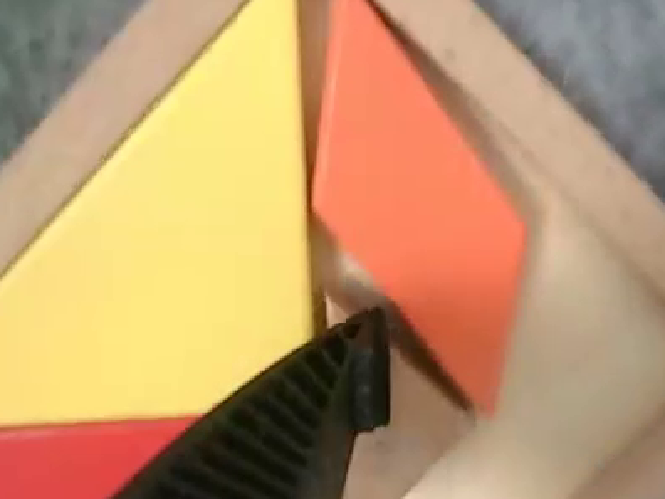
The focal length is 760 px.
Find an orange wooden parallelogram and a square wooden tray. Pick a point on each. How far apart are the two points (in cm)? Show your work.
Orange wooden parallelogram: pixel (418, 199), depth ≈ 12.0 cm
Square wooden tray: pixel (628, 215), depth ≈ 12.3 cm
Offset across the image ≈ 3.4 cm
Depth offset = 12.3 − 12.0 = 0.3 cm
Distance = √(offset across the image² + depth offset²) = √(3.4² + 0.3²) = 3.4 cm
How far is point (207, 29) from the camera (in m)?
0.108
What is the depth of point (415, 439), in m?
0.133
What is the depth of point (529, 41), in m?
0.123
